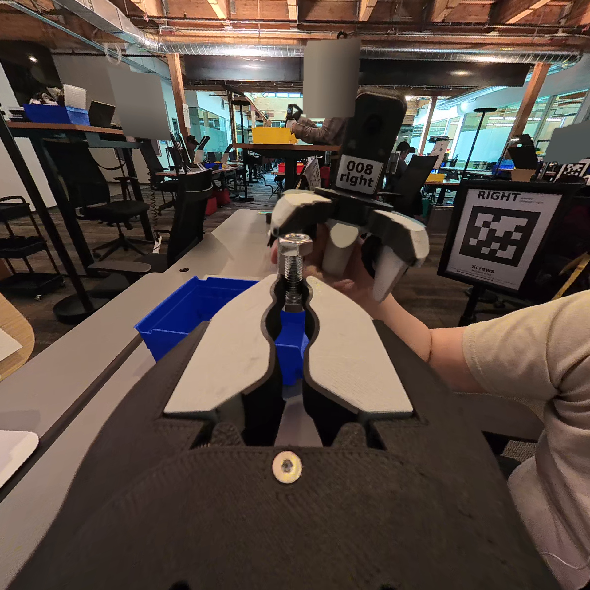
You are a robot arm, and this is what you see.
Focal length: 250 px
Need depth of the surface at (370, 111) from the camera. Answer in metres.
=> 0.201
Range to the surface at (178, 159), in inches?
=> 146.1
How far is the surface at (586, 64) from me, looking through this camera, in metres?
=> 4.862
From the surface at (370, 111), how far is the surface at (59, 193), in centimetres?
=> 268.2
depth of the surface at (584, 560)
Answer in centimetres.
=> 26.7
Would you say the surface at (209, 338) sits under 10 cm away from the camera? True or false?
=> true
